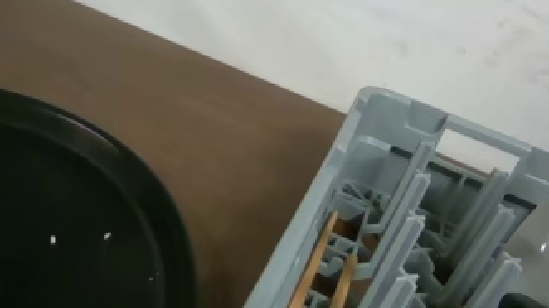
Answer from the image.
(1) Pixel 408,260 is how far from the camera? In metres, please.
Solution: 0.402 metres
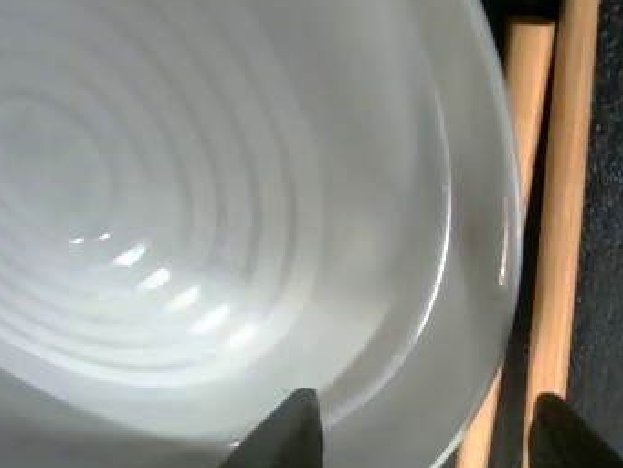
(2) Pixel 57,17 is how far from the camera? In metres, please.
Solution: 0.111 metres
